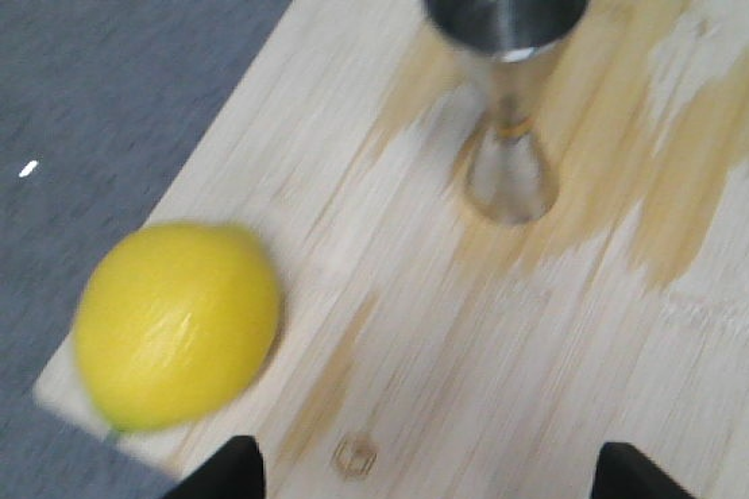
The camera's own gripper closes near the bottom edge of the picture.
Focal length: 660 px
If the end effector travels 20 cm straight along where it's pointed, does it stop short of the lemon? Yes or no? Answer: No
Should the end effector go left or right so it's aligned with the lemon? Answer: Left
